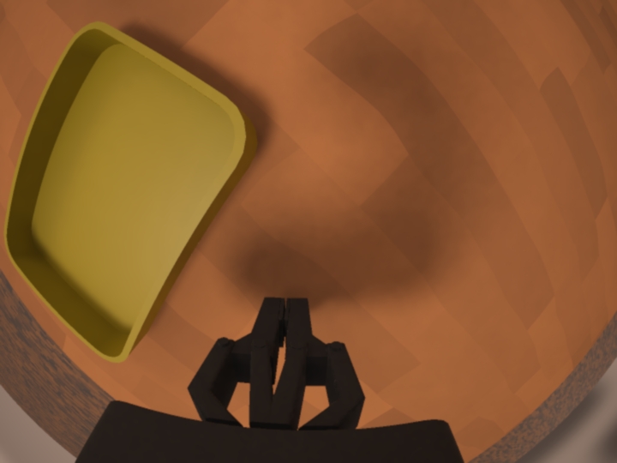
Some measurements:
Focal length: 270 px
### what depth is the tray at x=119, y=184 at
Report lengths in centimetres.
About 13.0 centimetres.

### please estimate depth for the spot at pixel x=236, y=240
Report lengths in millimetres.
The spot at pixel x=236, y=240 sits about 143 millimetres away.

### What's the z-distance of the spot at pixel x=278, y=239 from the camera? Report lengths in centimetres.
Roughly 14.3 centimetres.

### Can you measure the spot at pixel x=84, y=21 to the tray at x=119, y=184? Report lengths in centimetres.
Looks like 13.3 centimetres.

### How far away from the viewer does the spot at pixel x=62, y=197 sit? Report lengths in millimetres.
129 millimetres.

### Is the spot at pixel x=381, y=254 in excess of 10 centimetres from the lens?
Yes

